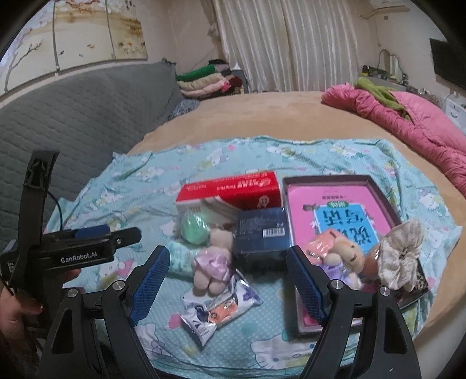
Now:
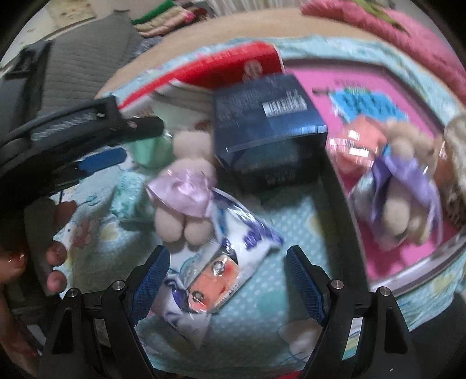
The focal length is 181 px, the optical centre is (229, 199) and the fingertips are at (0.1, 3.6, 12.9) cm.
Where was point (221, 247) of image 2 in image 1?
[231, 296]
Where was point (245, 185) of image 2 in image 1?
[246, 267]
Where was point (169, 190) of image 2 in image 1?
[207, 263]
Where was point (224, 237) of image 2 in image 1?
[234, 292]
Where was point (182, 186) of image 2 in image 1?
[213, 262]
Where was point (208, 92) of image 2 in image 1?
[236, 209]
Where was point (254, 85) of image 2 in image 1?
[262, 214]
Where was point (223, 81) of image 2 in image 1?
[245, 204]
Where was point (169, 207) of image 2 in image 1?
[204, 271]
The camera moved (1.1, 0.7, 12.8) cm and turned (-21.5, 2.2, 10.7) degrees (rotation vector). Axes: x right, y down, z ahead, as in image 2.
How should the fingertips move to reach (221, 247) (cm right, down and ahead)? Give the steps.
Match in image 1: (231, 296)
Lens distortion: too large to triangulate
Depth by eye ~ 11.0 cm
Right of the camera = (x - centre x) * depth / focal length = (221 - 229) * 11.0 / 181 = -0.5 cm
Down from the camera = (y - centre y) * depth / focal length = (247 - 199) * 11.0 / 181 = 2.9 cm
From the fingertips = (right, down, depth) - fingertips = (-0.5, 2.9, 11.0) - (0.1, 3.6, 12.9) = (-0.6, -0.7, -1.9) cm
Between the fingers? maybe
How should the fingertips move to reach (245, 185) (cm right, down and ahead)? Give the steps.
Match in image 1: (246, 267)
Lens distortion: small
With the camera's turn undone = (246, 267) rotated by (21.5, -2.2, -10.7) degrees = (244, 193)
Shift in y = 193 - 185 = 8 px, too small to triangulate
Depth by eye ~ 14.8 cm
Right of the camera = (x - centre x) * depth / focal length = (245 - 229) * 14.8 / 181 = 1.3 cm
Down from the camera = (y - centre y) * depth / focal length = (185 - 199) * 14.8 / 181 = -1.1 cm
From the fingertips = (right, down, depth) - fingertips = (1.3, -1.1, 14.8) - (0.1, 3.6, 12.9) = (1.2, -4.7, 1.9) cm
Between the fingers? no
